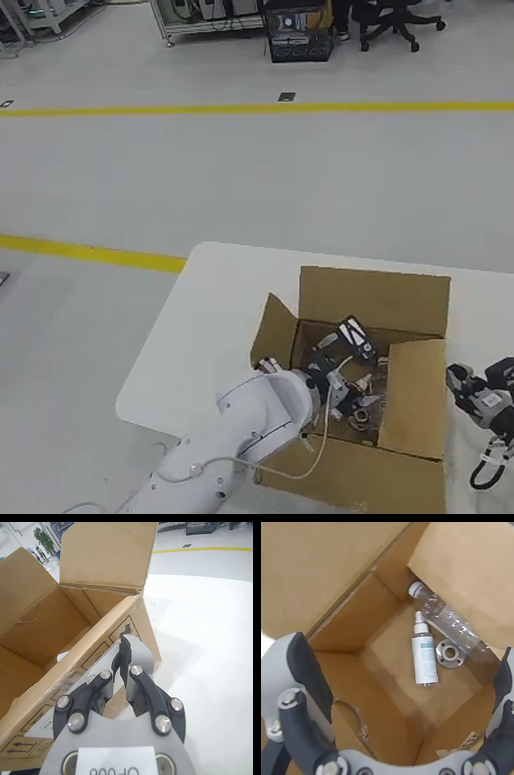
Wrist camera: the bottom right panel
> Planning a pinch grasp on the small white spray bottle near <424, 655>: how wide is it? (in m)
0.040 m
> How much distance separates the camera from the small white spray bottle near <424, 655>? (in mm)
347 mm
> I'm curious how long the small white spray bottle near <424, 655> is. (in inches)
5.3 in
